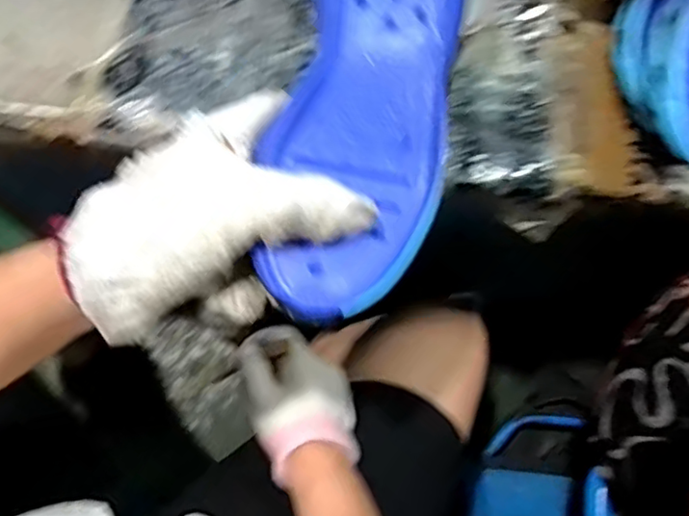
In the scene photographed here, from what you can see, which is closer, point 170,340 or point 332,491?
point 332,491

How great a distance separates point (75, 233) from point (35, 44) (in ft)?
0.769

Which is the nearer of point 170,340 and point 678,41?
point 678,41

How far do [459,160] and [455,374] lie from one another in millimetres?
211

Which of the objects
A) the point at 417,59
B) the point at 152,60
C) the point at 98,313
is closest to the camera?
the point at 98,313

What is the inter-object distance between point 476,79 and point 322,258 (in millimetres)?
229

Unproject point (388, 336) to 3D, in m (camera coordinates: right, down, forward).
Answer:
(0.039, 0.070, 0.593)

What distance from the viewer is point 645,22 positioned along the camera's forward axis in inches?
16.22

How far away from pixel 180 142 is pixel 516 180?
25.1 cm

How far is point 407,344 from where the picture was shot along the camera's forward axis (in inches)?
22.98

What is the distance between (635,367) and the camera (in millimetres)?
507

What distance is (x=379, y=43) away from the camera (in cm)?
29.1

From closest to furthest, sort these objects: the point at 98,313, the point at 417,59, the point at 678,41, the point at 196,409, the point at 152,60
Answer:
the point at 98,313
the point at 417,59
the point at 678,41
the point at 152,60
the point at 196,409

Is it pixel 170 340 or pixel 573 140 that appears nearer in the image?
pixel 573 140

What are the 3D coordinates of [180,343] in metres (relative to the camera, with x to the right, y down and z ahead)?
(-0.253, 0.129, 0.986)

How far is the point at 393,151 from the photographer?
11.72 inches

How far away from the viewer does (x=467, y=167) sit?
0.425m

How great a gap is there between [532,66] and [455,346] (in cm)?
24.9

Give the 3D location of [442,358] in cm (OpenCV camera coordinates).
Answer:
(8.4, 8.5, 56.9)

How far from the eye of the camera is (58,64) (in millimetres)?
420

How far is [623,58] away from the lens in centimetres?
42.5

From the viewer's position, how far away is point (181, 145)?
0.256 m

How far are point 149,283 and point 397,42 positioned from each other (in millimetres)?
157
